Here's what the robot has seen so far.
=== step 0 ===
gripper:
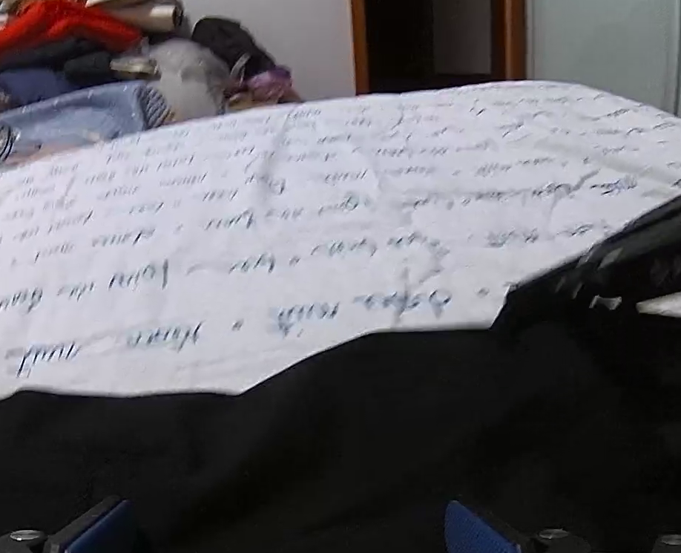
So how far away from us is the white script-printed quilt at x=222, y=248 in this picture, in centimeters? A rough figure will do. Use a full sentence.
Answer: The distance from the camera to the white script-printed quilt at x=222, y=248 is 34 cm.
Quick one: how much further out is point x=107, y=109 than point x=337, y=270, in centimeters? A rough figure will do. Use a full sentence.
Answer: Subtracting the depth of point x=337, y=270 from that of point x=107, y=109 gives 88 cm.
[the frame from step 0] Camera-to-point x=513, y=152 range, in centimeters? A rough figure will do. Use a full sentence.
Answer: The scene depth at point x=513, y=152 is 49 cm.
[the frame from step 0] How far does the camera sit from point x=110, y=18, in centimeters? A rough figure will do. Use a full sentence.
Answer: The scene depth at point x=110, y=18 is 194 cm.
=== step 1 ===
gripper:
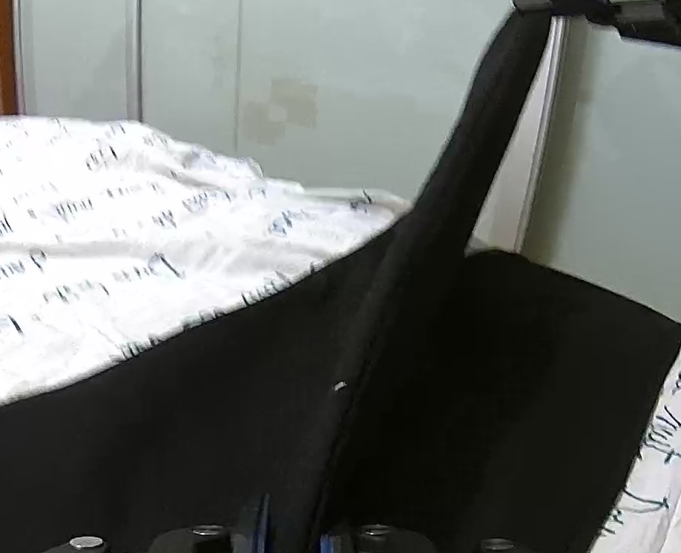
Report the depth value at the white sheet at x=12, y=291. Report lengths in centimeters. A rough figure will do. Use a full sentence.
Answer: The range from the camera to the white sheet at x=12, y=291 is 27 cm.
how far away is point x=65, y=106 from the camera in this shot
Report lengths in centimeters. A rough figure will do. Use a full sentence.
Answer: Point x=65, y=106 has a depth from the camera of 125 cm.
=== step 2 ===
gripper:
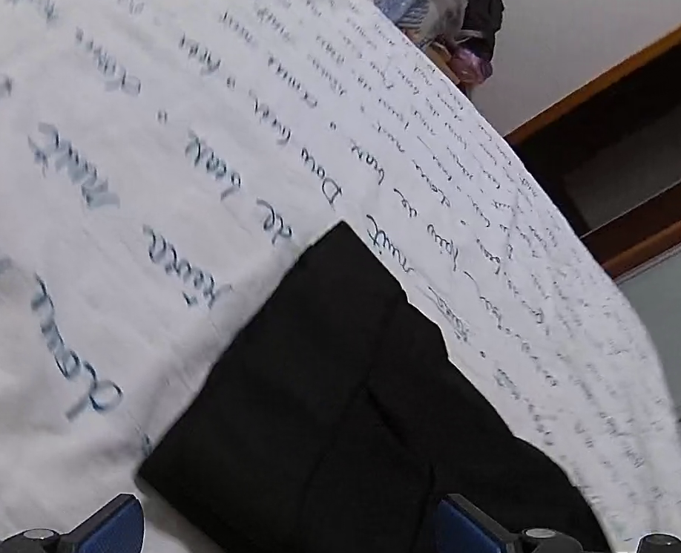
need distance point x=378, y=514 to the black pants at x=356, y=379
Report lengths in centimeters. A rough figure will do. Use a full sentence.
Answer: distance from point x=378, y=514 to the black pants at x=356, y=379 is roughly 6 cm
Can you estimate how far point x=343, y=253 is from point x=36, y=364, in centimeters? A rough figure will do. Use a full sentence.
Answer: In the real scene, point x=36, y=364 and point x=343, y=253 are separated by 16 cm, point to point.
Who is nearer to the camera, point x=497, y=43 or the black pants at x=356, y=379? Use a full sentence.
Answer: Of point x=497, y=43 and the black pants at x=356, y=379, the one in front from the camera's view is the black pants at x=356, y=379.
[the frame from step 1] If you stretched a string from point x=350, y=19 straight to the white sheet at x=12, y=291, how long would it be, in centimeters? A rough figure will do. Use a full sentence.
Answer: The real-world distance between point x=350, y=19 and the white sheet at x=12, y=291 is approximately 55 cm.
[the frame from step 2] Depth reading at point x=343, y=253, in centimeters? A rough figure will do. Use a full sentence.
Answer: Looking through the camera, point x=343, y=253 is about 27 cm away.
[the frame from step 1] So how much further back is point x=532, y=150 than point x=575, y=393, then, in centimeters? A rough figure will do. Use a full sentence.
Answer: From the camera, point x=532, y=150 is more distant than point x=575, y=393 by 32 cm.
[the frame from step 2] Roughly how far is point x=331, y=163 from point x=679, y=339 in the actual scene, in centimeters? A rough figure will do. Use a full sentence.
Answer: The segment joining point x=331, y=163 and point x=679, y=339 has a length of 141 cm.
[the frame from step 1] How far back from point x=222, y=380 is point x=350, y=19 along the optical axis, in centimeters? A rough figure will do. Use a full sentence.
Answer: From the viewpoint, point x=350, y=19 is farther than point x=222, y=380 by approximately 45 cm.
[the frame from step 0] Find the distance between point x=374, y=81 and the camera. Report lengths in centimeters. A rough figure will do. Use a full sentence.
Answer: Point x=374, y=81 is at a depth of 290 cm.
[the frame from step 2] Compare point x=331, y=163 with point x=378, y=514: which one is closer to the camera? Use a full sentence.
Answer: For point x=331, y=163 versus point x=378, y=514, closer to the camera is point x=378, y=514.
